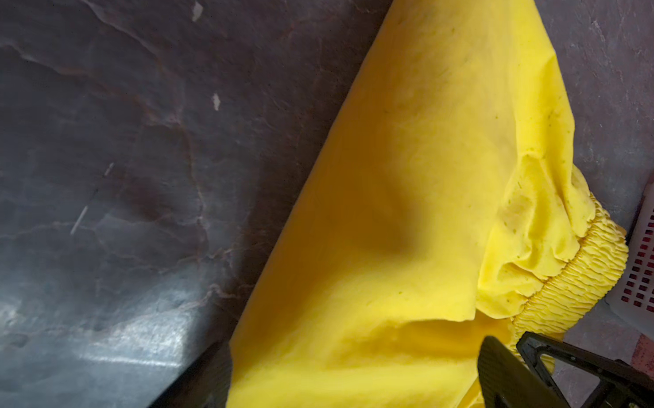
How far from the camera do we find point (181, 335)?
0.432ft

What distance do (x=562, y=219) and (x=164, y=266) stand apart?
22.5cm

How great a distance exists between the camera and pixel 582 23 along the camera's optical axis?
0.229 meters

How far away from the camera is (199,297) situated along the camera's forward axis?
0.131 m

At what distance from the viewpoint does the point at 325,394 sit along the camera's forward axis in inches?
4.86

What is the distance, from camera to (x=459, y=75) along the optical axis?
116 millimetres

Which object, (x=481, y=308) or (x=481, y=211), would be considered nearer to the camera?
(x=481, y=211)

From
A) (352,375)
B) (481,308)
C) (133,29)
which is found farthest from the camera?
(481,308)

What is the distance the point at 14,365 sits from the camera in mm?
109

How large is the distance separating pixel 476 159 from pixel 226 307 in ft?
0.408

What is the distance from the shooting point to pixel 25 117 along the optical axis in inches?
3.76

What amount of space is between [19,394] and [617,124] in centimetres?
49.7

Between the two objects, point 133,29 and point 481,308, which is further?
point 481,308

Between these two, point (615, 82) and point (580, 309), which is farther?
point (615, 82)

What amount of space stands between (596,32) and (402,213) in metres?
0.295

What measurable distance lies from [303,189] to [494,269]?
13.1cm

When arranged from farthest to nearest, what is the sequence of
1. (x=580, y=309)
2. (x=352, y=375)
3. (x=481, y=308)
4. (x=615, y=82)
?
(x=615, y=82)
(x=580, y=309)
(x=481, y=308)
(x=352, y=375)

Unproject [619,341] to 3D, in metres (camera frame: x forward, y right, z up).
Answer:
(0.490, 0.514, -0.226)

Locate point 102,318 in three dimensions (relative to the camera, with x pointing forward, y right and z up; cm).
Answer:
(11.7, -7.9, -3.7)

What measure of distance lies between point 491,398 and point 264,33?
141 mm

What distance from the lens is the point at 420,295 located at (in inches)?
4.70

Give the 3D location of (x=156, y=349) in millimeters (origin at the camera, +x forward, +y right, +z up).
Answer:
(129, -66, -53)

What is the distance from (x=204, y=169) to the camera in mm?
121
